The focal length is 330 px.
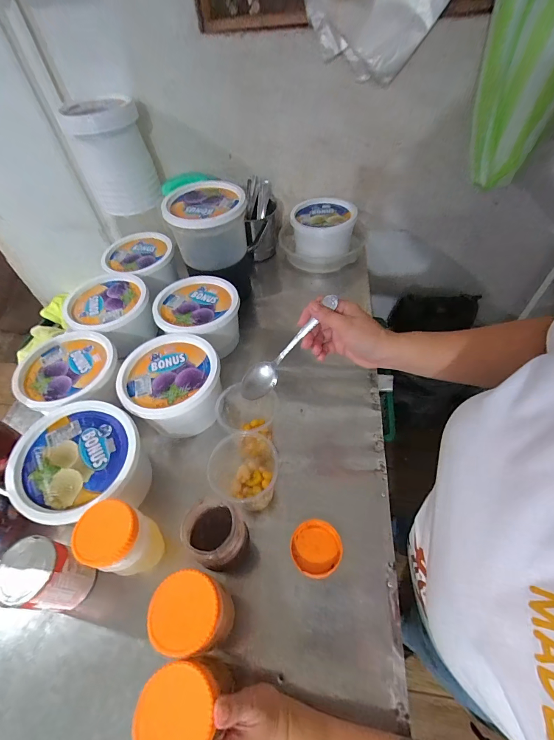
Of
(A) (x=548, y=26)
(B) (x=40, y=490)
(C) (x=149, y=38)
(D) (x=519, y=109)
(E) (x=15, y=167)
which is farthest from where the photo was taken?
(E) (x=15, y=167)

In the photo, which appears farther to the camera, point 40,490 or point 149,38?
point 149,38

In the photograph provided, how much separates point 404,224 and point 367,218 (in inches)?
4.78

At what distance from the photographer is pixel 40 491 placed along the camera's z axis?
0.454 meters

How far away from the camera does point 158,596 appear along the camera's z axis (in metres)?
0.340

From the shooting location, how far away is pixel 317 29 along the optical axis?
0.738 m

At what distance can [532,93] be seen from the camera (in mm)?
630

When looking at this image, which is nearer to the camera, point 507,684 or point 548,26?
point 507,684

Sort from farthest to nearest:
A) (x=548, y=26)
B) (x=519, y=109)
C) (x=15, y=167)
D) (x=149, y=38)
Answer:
(x=15, y=167) → (x=149, y=38) → (x=519, y=109) → (x=548, y=26)

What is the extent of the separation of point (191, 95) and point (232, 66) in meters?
0.162

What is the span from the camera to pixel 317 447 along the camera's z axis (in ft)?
1.924

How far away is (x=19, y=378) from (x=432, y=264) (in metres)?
1.269

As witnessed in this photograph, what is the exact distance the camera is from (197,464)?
601 millimetres

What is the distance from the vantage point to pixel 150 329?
0.731 m

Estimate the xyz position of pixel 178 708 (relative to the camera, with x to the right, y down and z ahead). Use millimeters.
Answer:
(-88, 302, 294)

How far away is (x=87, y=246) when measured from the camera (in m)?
1.382

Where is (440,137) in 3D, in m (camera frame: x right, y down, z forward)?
(0.425, -0.602, 0.853)

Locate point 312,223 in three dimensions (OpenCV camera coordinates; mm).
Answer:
(98, -406, 913)

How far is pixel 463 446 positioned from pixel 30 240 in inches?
65.50

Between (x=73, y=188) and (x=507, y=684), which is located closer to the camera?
(x=507, y=684)

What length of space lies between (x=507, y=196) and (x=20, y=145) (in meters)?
1.495

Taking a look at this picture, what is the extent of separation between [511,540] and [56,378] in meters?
0.675

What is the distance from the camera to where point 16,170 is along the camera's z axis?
1098 millimetres
